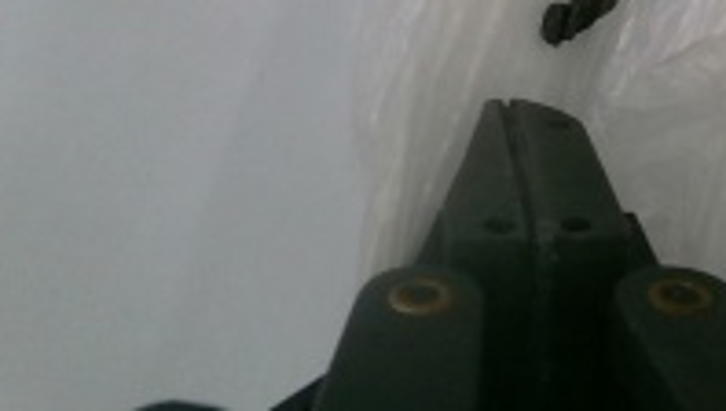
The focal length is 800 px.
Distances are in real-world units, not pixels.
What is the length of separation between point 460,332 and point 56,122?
0.302ft

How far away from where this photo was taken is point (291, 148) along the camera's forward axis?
0.128 meters

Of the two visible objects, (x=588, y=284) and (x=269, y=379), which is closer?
(x=588, y=284)

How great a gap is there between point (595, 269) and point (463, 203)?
0.64 inches

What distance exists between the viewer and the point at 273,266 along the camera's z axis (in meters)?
0.127

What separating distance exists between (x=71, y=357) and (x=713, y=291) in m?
0.100

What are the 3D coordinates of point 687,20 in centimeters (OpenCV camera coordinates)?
(5.1, -2.9, 11.9)

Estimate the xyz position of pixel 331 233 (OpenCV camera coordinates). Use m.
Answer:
(-0.005, 0.004, 0.126)

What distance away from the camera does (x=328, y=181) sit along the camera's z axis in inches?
4.97

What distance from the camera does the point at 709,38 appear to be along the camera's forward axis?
119 mm

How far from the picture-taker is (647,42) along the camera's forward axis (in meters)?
0.119

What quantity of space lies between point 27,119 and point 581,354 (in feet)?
0.331

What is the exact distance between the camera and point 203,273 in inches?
5.09

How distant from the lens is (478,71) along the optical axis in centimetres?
11.8

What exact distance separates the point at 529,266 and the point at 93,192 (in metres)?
0.082

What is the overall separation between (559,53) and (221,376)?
7.2 centimetres

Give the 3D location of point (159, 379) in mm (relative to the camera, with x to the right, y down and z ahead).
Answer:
(-31, 27, 130)

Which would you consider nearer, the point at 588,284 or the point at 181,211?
the point at 588,284

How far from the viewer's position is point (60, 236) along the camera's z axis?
13.4 centimetres

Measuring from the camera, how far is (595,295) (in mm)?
78
